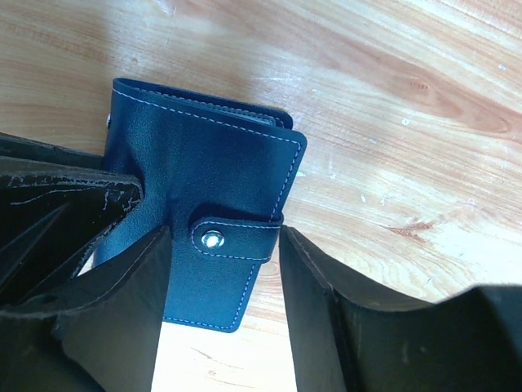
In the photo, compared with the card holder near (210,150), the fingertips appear lower.
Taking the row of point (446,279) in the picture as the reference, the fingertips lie above it.
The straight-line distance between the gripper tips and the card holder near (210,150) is 37 mm.
